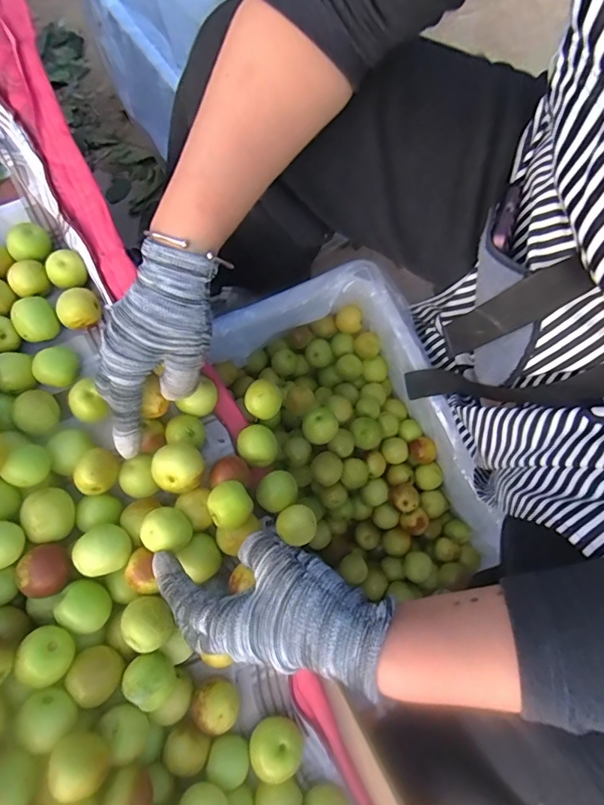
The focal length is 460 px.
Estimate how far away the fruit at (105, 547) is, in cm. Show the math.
Opposite edges: (71, 551), (132, 551)
Physical size ~ 4.2 cm
Size in pixels = 132 - 71 = 61 px
Depth = focal length * physical size / size in pixels = 460 * 4.2 / 61 = 31.7 cm
